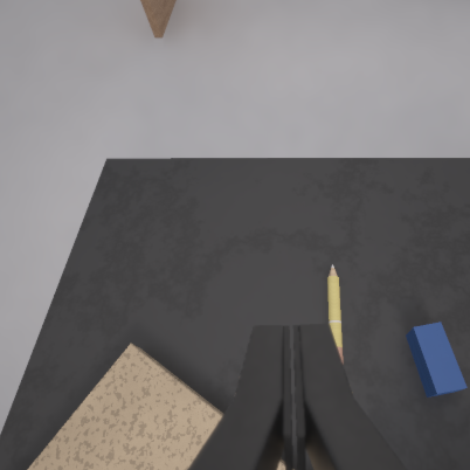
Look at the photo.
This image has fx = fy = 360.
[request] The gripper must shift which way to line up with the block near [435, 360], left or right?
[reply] right
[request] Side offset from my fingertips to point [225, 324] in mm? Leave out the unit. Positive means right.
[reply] -51
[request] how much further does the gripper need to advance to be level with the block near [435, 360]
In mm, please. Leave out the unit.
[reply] 122
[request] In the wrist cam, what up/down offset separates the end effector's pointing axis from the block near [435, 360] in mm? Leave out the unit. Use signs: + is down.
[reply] 106
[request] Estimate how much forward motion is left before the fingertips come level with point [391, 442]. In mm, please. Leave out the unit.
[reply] 102
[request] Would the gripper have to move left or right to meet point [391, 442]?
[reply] right
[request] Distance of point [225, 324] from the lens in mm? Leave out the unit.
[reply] 302
